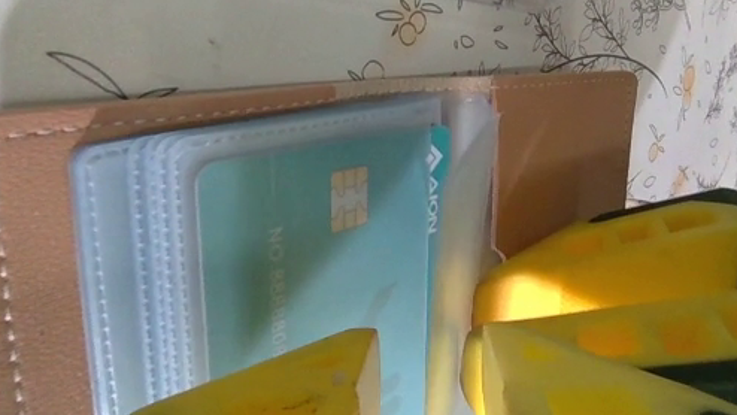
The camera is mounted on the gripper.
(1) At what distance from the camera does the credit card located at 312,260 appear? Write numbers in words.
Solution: ten centimetres
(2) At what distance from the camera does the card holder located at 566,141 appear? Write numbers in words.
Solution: fifteen centimetres
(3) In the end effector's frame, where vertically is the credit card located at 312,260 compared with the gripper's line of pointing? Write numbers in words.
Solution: one centimetre up
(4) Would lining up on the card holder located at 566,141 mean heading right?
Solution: yes
